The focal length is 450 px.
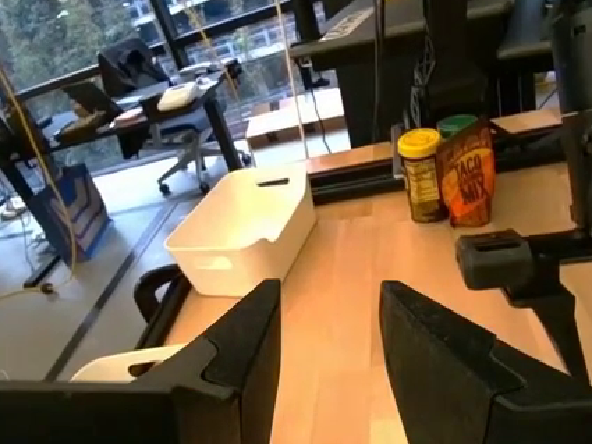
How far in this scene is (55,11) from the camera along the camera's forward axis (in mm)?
3195

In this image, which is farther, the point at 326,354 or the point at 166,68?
the point at 166,68

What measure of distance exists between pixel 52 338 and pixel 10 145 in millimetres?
931

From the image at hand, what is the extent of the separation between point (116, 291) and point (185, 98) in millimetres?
1082

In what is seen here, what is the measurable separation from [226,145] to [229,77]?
0.372 m

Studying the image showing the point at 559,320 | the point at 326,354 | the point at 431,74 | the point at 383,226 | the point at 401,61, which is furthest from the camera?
the point at 401,61

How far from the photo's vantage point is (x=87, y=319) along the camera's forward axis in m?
2.159

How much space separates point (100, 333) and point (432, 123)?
191.5 centimetres

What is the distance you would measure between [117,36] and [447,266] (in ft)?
11.439

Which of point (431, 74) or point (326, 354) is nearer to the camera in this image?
point (326, 354)

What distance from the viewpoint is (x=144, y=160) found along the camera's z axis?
3.583m

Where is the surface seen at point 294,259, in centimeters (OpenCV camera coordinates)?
(-0.3, 4.8, 57.5)

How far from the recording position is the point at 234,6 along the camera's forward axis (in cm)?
317.3

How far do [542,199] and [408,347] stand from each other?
527mm

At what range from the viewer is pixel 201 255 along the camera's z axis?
0.511 metres

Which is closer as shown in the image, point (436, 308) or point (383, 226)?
point (436, 308)

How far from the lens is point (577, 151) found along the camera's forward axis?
9.05 inches

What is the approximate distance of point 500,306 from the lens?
0.426m

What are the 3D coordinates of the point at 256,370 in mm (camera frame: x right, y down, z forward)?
(-6, 23, 70)

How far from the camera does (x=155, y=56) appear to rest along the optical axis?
131.58 inches

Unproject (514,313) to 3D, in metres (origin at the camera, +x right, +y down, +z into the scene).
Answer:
(0.197, 0.083, 0.414)

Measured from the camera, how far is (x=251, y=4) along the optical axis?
3.168m

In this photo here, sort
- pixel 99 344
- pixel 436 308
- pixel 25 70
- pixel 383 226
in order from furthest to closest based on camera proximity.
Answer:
pixel 25 70 > pixel 99 344 > pixel 383 226 > pixel 436 308
